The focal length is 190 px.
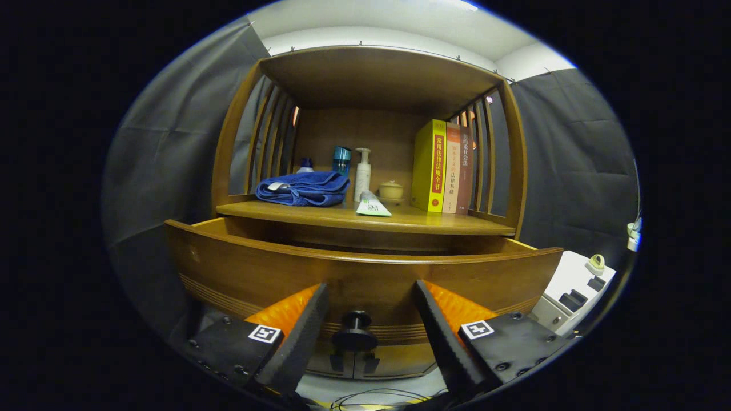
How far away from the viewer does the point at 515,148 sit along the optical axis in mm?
235

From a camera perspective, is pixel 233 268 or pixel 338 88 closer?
pixel 233 268

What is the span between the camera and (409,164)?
0.585 meters

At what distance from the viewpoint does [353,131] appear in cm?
56.5

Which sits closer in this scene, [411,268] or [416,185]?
[411,268]

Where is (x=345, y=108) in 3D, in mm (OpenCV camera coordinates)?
(-88, -414, 545)

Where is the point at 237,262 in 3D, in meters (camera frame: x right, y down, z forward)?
(-0.132, 0.057, 0.146)

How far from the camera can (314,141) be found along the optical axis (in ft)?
1.852

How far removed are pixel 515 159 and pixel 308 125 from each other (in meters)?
0.613

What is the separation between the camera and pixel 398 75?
1.059 ft

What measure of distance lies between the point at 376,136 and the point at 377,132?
0.056 feet

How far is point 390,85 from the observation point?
15.11 inches

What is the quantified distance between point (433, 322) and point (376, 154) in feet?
1.869

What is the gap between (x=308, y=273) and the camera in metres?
0.146

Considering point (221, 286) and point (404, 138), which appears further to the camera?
point (404, 138)

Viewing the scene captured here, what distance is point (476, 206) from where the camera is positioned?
0.420m

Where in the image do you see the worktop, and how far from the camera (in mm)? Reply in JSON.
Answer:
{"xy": [365, 219], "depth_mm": 265}

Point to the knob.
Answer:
(355, 330)

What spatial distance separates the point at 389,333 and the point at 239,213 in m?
0.278
